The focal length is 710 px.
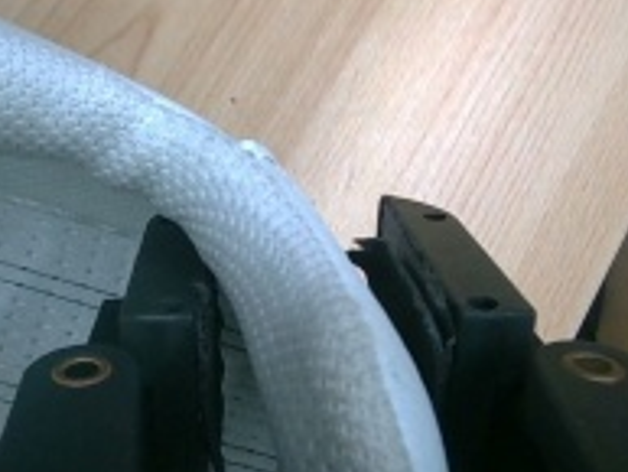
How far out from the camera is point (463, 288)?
0.088 m

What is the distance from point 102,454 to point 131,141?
0.048 meters

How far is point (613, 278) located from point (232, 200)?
0.634 feet

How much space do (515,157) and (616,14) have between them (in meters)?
0.048

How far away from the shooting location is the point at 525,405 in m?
0.081

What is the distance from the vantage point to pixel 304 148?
0.534 feet

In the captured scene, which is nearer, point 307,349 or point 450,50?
point 307,349

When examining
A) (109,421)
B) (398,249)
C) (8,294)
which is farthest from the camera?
(8,294)

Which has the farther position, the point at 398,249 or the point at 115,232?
the point at 115,232

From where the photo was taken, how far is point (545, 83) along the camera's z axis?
183mm

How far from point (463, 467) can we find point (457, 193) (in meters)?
0.094

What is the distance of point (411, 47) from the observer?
173 mm

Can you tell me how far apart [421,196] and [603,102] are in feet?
0.185

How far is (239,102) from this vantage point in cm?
15.9

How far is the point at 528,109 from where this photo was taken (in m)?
0.181

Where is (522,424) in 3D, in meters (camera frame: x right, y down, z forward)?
(0.023, 0.022, 0.082)

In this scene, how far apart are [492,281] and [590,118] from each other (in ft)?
0.368

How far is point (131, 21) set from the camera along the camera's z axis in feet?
0.505

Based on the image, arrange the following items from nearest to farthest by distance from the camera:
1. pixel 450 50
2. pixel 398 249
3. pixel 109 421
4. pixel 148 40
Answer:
pixel 109 421
pixel 398 249
pixel 148 40
pixel 450 50

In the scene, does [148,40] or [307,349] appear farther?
[148,40]

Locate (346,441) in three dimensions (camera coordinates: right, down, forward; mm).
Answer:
(3, 21, 73)

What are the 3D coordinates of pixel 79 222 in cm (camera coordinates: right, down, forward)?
(-4.7, -0.3, 13.9)

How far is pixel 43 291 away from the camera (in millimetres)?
136
